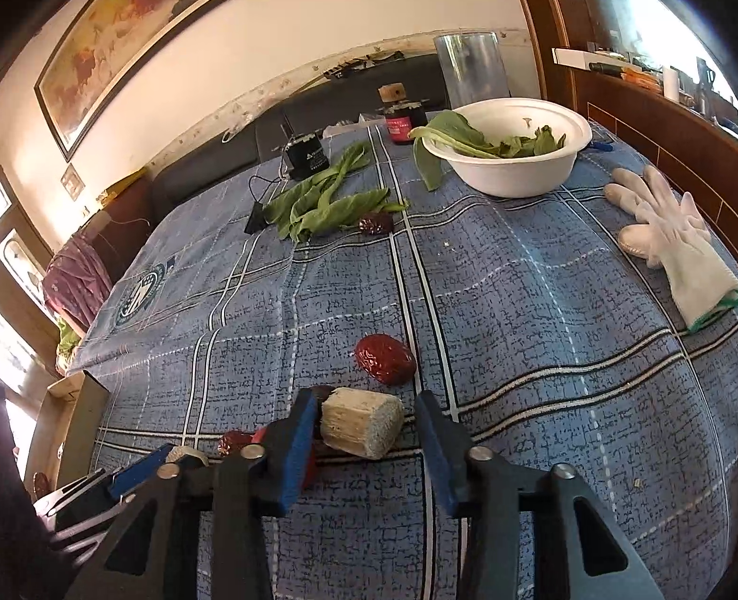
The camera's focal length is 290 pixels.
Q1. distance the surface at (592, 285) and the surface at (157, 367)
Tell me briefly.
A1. approx 32.7 centimeters

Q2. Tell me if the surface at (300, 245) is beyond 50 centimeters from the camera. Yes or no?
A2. No

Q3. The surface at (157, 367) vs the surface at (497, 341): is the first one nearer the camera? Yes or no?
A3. No

